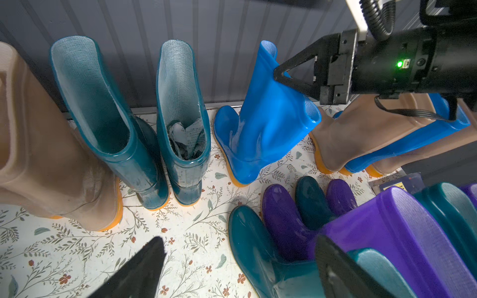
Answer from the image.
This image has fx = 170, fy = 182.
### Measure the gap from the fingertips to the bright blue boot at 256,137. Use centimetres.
Around 22.9 cm

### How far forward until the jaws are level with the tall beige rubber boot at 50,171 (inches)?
Around 2.8 in

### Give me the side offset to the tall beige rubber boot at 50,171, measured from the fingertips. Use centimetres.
18.2 cm to the left

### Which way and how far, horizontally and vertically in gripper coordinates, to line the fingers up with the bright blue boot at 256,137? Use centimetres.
3.3 cm to the right, 3.5 cm down

